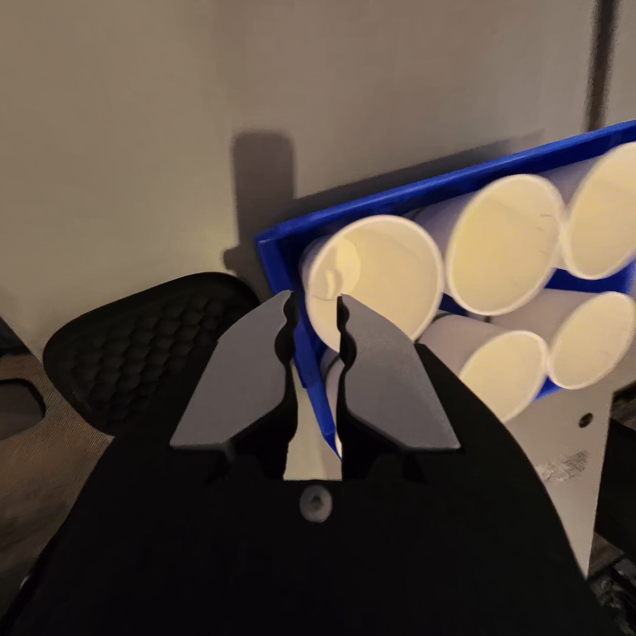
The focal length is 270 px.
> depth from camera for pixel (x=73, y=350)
Close to 21.6 cm.
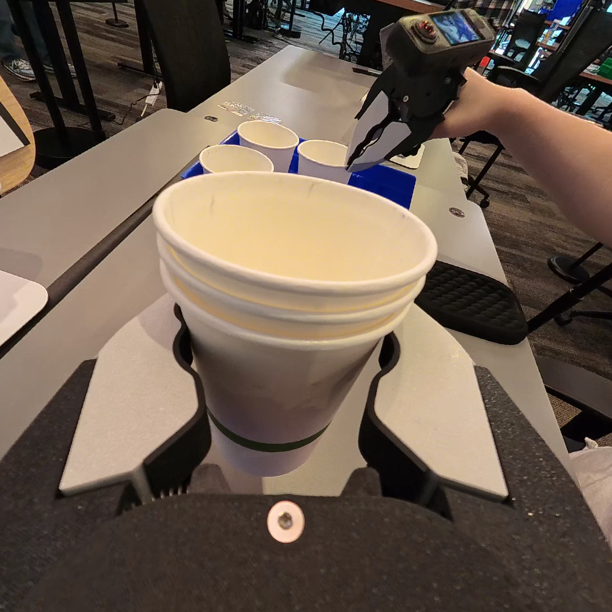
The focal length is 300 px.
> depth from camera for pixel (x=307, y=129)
Close to 86.9 cm.
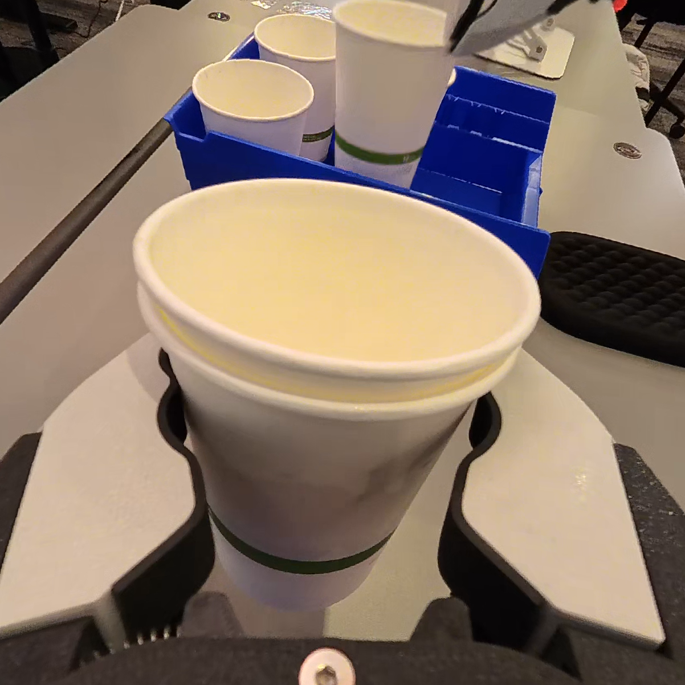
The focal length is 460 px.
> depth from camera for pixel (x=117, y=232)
Close to 39.6 cm.
